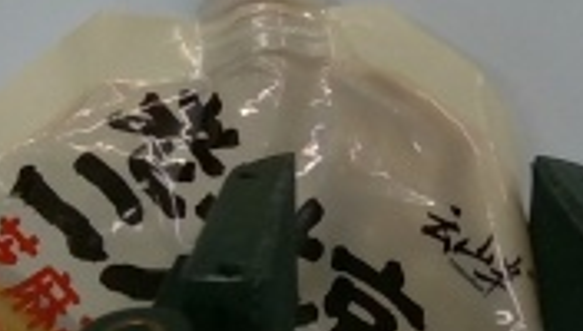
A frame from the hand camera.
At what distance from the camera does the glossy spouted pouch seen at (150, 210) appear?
Roughly 9.5 centimeters
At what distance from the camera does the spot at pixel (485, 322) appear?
Roughly 8.5 centimeters
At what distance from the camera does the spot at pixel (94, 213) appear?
Roughly 10.1 centimeters
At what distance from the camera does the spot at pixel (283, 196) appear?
Roughly 8.5 centimeters
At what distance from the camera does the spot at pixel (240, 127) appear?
Roughly 9.6 centimeters
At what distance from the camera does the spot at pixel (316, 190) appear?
Roughly 9.3 centimeters
